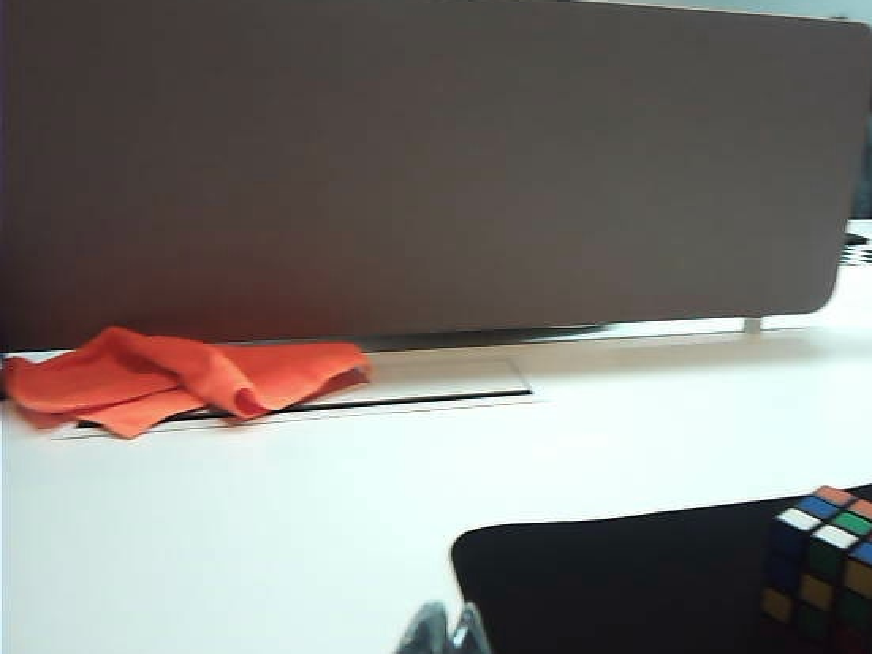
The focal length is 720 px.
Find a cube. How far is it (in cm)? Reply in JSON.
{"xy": [845, 558], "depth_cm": 34.5}
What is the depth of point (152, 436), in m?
0.557
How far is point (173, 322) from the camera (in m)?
0.676
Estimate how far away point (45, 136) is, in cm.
59.1
